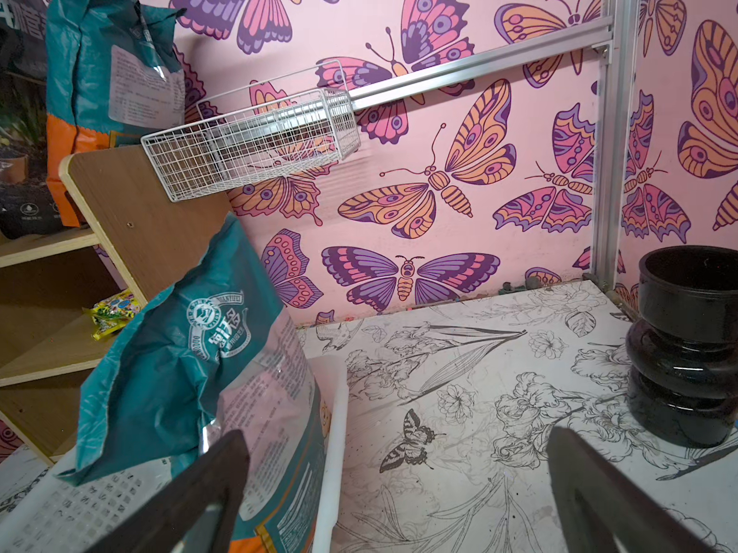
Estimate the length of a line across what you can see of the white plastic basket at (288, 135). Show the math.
Physical size ≈ 31.0 cm
Edge pixels: (153, 167), (355, 119)
Size in pixels = √((355 - 153)² + (167 - 119)²) = 208 px
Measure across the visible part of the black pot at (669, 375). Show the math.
Physical size ≈ 19.5 cm
Edge pixels: (677, 443), (712, 246)
Size in pixels = √((712 - 677)² + (443 - 246)²) = 200 px
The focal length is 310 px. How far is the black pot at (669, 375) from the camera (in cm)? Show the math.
Distance from the camera = focal length · physical size / size in pixels = 310 · 19.5 / 200 = 30.2 cm
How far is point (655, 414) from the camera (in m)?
0.338
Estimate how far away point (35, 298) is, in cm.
51.6
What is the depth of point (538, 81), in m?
0.529
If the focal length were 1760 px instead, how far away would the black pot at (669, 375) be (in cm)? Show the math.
Distance from the camera = focal length · physical size / size in pixels = 1760 · 19.5 / 200 = 171.6 cm
